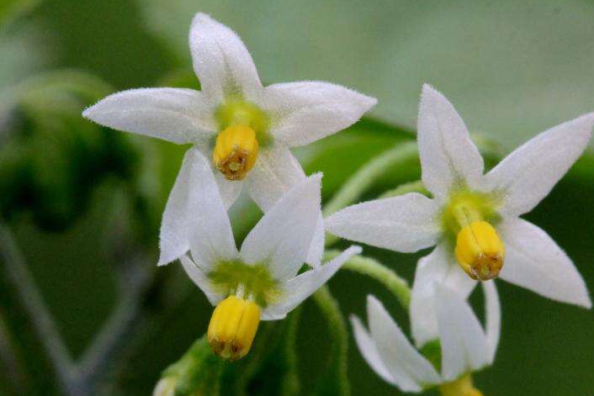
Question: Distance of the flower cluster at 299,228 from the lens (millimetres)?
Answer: That's 45 millimetres.

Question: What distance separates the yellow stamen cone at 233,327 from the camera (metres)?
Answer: Looks like 0.046 metres.

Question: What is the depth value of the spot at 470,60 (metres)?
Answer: Looks like 0.070 metres.

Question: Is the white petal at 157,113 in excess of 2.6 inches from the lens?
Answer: No.

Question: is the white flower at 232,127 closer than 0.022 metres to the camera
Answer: No.

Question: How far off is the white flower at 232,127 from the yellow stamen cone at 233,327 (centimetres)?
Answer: Estimated: 0.7 centimetres.

